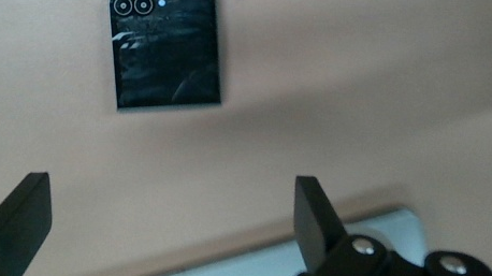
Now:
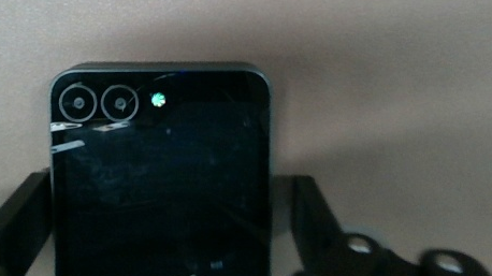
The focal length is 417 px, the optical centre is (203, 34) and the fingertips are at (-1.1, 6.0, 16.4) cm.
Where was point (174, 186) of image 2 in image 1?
[171, 44]
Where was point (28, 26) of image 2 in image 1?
out of view
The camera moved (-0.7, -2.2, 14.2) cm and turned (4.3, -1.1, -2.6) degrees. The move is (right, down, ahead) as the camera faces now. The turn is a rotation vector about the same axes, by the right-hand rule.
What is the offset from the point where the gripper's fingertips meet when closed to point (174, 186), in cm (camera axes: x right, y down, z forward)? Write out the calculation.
Same point in image 1: (171, 44)
Lens distortion: small
Corrected for the turn = (171, 44) rotated by (-4.3, 1.1, 2.6) degrees = (178, 74)
Shift in y = 74 - 186 = -112 px
Pixels from centre = 74 - 34 = 40 px
Depth = (focal length * move down - pixels from centre * move ahead) / shift = (417 * (-2.2) - 40 * 14.2) / (-112) = (-917.4 - 568) / (-112) = -1485.4 / (-112) = 13.3 cm
Right of the camera = (x - centre x) * depth / focal length = (174 - 203) * 13.3 / 417 = -0.9 cm
Down from the camera = (y - centre y) * depth / focal length = (186 - 34) * 13.3 / 417 = 4.8 cm
From the fingertips = (right, down, depth) - fingertips = (-0.9, 4.8, 13.3) - (-1.1, 6.0, 16.4) = (0.2, -1.2, -3.1) cm
Between the fingers? maybe
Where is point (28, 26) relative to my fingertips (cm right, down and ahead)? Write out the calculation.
Same point in image 1: out of view, so can't triangulate
Depth by eye ~ 14.5 cm
Right of the camera = (x - centre x) * depth / focal length = (28 - 203) * 14.5 / 417 = -6.1 cm
Down from the camera = (y - centre y) * depth / focal length = (26 - 34) * 14.5 / 417 = -0.3 cm
From the fingertips = (right, down, depth) - fingertips = (-6.1, -0.3, 14.5) - (-1.1, 6.0, 16.4) = (-5.0, -6.3, -1.9) cm
Between the fingers? no
